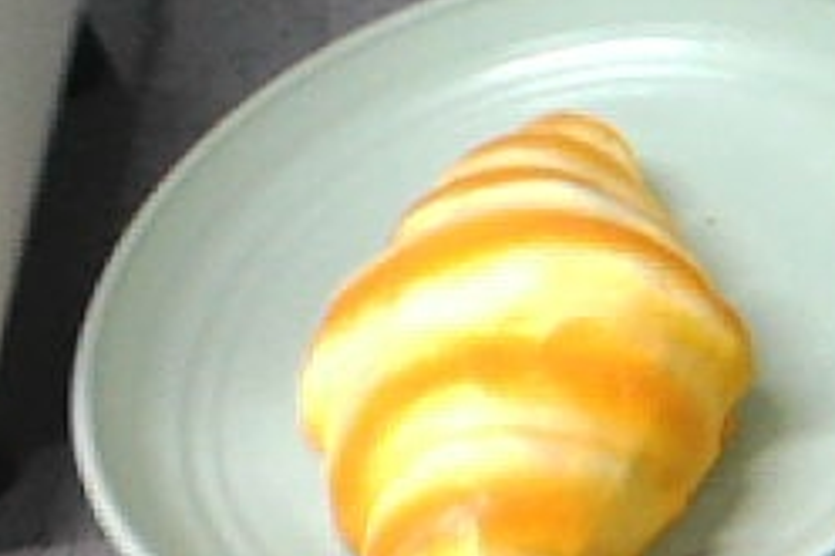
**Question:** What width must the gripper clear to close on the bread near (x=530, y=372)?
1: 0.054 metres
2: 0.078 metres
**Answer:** 2

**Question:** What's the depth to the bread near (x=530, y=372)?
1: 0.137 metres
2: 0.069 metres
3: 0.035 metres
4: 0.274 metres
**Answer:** 4

